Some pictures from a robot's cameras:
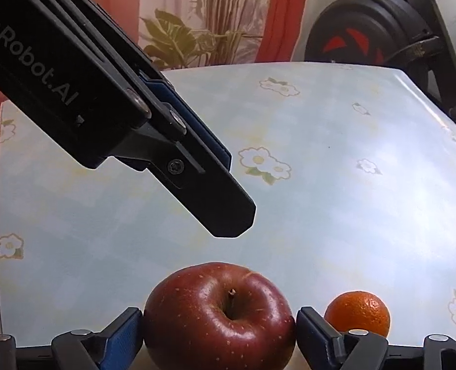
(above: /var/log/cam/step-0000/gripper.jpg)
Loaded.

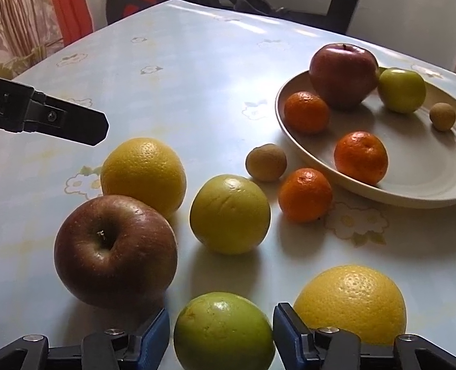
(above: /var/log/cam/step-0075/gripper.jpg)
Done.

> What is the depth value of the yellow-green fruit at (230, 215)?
20 centimetres
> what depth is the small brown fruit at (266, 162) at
26 centimetres
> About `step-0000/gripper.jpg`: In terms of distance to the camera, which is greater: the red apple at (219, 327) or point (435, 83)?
point (435, 83)
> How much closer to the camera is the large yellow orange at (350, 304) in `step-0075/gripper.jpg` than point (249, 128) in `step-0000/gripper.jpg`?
19 centimetres
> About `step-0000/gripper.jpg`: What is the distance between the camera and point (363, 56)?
96 centimetres
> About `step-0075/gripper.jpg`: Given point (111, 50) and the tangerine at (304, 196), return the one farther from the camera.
point (111, 50)
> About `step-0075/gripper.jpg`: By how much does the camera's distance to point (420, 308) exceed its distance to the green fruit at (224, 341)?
7 centimetres
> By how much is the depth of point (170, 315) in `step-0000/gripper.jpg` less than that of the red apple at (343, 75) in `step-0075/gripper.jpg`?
18 centimetres
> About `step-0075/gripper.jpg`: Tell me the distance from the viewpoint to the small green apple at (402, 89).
31 centimetres
